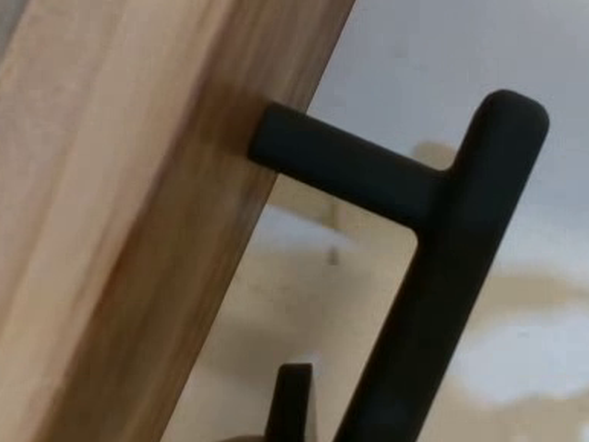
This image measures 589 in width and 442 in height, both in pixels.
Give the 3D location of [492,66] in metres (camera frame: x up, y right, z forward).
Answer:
(0.043, 0.055, 0.256)

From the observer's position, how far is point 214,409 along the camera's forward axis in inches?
9.98

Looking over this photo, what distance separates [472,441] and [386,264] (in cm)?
5.2

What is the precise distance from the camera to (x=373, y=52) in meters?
0.260

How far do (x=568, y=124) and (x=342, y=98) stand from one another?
2.48 inches

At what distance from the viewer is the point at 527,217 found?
250 millimetres

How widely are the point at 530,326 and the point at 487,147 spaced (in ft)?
0.292

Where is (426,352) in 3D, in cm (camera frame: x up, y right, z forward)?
(-2.5, 2.5, 17.0)

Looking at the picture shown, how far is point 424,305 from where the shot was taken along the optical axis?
170mm

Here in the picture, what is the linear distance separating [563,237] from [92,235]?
0.162 metres

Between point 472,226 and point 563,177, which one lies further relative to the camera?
point 563,177

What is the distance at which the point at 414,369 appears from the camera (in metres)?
0.171

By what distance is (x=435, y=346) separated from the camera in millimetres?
170

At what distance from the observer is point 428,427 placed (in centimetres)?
24.5

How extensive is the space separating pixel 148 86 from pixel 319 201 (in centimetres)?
14.0

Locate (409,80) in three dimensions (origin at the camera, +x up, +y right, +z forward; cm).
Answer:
(4.0, 3.2, 25.8)

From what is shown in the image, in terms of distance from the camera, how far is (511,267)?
0.814ft

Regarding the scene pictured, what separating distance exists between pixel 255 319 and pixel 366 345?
0.103ft

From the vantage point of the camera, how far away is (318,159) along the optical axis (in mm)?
177
